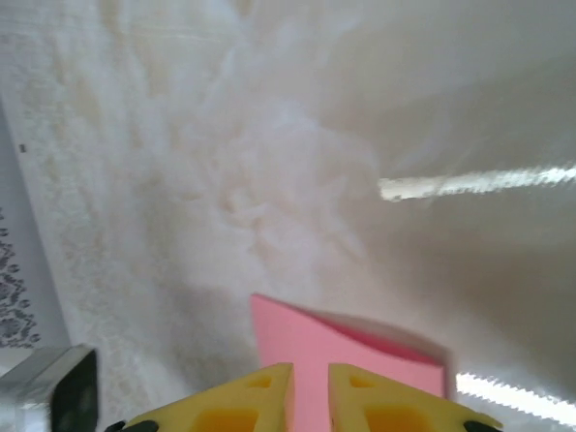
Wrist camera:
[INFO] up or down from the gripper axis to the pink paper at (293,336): down
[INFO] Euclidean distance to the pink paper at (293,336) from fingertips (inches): 2.5
